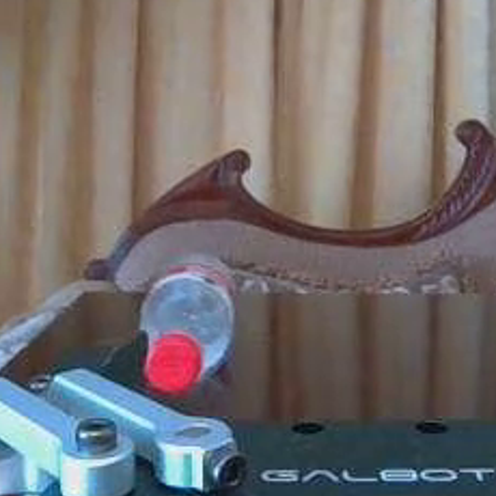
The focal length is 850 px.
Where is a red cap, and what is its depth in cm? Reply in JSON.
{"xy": [177, 356], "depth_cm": 49.1}
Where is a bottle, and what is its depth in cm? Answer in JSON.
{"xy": [186, 307], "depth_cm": 56.4}
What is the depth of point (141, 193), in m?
2.503
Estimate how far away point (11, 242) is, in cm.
249.8
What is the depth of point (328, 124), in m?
2.530
